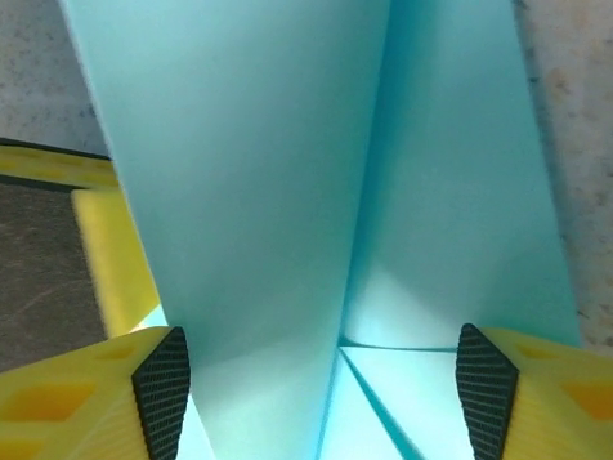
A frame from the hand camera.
Give the along-axis distance from the fingertip plane to the plane near [289, 108]. (Unit: mm) -> 23 millimeters
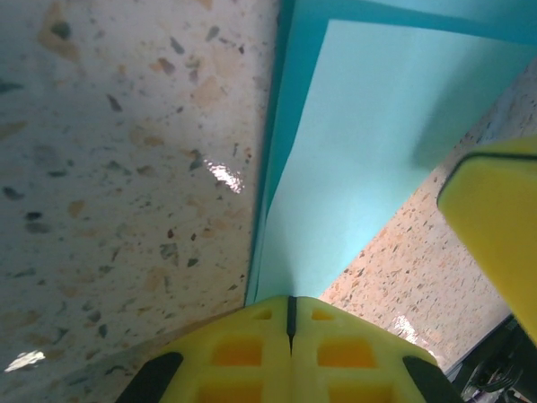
Give the along-axis distance from the fingertip plane to the paper near [377, 134]. (Unit: mm) -> 13 millimeters
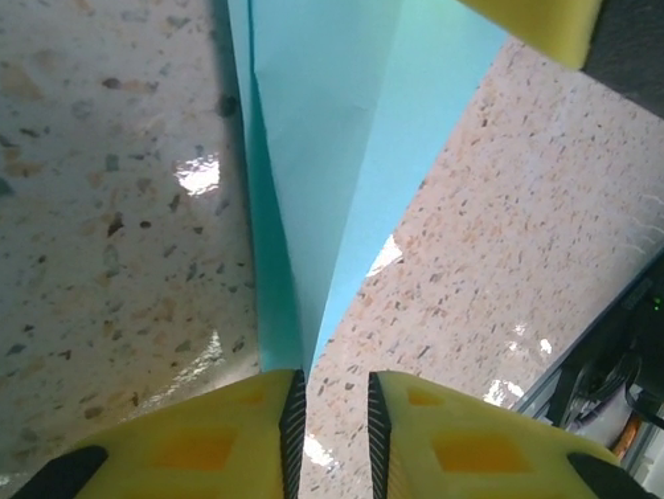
Give the along-axis distance from the fingertip plane to the paper near [330, 126]. (Unit: mm) -> 20 millimeters
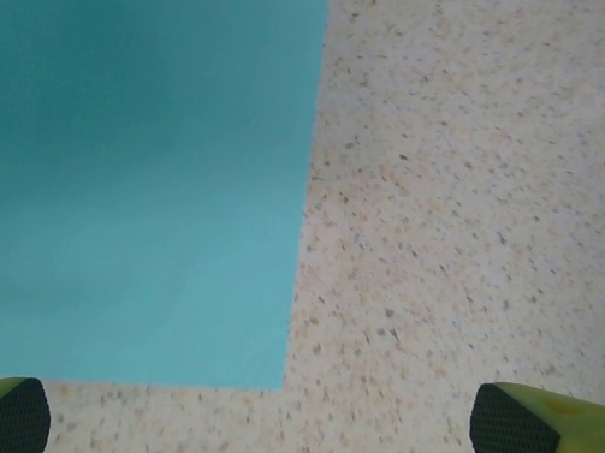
Give the along-axis distance from the fingertip plane to the sheet near [84, 159]. (Unit: mm) -> 84 millimeters
